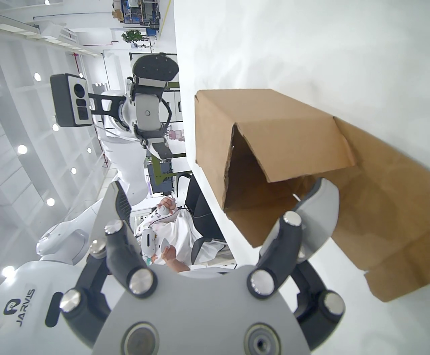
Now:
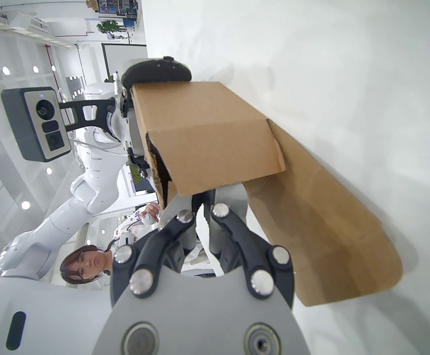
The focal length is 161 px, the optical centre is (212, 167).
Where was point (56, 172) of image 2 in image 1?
[80, 172]
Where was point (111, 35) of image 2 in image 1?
[135, 44]
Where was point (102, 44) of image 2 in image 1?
[130, 53]
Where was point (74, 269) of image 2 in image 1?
hidden
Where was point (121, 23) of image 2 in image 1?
[144, 33]
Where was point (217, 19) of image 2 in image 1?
[260, 35]
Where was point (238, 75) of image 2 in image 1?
[278, 81]
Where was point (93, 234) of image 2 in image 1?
hidden
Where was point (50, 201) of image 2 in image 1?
[73, 199]
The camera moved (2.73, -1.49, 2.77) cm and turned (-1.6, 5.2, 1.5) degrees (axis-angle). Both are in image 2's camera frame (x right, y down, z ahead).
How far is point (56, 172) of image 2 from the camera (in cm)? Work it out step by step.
Match in image 1: (80, 172)
Lens distortion: too large to triangulate
Depth by eye ≈ 479.8 cm
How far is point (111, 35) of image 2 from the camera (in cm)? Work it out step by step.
Match in image 1: (135, 44)
Lens distortion: too large to triangulate
Depth by eye ≈ 400.3 cm
